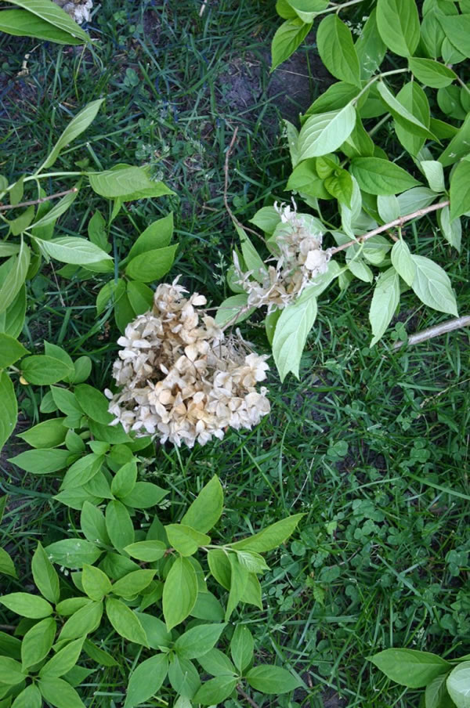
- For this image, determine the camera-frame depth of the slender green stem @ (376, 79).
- The slender green stem @ (376, 79) sits about 89.8cm away.
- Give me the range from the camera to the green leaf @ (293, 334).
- I'd say 89.3cm.
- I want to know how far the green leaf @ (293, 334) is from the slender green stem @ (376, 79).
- Straight line: 22.7cm.
